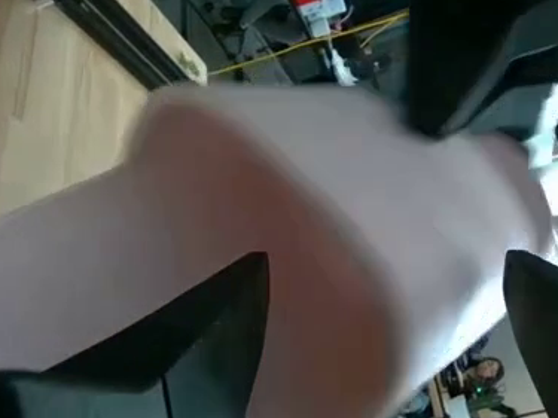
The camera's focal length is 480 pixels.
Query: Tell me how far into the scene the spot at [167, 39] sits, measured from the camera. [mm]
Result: 808 mm.
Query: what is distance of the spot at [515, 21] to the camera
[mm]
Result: 154 mm.
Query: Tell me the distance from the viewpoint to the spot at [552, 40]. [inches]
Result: 6.7 in.
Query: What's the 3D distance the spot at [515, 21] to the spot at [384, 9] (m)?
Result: 3.270 m.
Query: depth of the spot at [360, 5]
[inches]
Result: 121.1 in.
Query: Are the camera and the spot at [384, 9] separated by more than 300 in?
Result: No.
